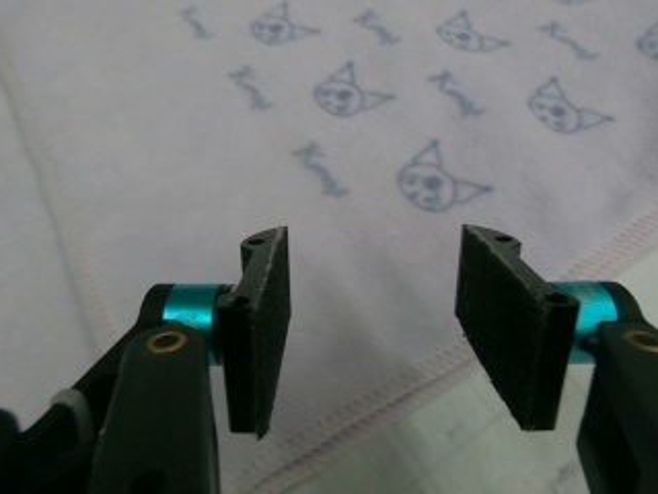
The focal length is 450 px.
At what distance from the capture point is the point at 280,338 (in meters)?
0.091

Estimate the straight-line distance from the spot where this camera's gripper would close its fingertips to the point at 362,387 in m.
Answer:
0.035

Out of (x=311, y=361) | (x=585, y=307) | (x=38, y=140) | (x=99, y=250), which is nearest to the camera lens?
(x=585, y=307)

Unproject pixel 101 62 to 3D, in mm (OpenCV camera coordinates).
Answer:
(-100, -81, 196)

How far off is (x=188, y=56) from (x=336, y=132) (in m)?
0.080

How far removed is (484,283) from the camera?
0.090m

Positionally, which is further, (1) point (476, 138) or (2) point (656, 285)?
(1) point (476, 138)

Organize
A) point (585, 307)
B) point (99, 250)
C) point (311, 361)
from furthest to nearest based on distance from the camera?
point (99, 250) → point (311, 361) → point (585, 307)

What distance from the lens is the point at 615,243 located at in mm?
143

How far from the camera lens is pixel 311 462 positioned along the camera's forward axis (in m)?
0.115

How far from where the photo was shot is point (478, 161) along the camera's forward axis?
0.161 meters

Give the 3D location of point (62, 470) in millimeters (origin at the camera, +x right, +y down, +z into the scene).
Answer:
(-33, 28, 55)

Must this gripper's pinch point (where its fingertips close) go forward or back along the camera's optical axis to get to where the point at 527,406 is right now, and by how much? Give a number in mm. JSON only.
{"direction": "back", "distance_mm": 38}

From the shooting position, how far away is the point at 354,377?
125 millimetres

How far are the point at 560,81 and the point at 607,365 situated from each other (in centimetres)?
15.0

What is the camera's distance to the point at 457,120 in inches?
6.70

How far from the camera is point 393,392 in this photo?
4.84 inches

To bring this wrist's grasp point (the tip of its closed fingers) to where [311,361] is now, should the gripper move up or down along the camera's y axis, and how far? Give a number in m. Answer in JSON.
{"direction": "down", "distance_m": 0.026}

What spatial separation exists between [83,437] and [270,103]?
143mm

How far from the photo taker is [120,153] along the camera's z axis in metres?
0.169

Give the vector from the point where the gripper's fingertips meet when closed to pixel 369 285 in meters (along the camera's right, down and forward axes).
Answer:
(0.004, 0.005, 0.027)

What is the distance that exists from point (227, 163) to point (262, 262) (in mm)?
89

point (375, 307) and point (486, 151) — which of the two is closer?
point (375, 307)

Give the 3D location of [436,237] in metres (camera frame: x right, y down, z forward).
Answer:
(0.035, -0.003, 0.146)

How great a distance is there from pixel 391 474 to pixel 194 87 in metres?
0.160

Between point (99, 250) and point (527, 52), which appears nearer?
point (99, 250)
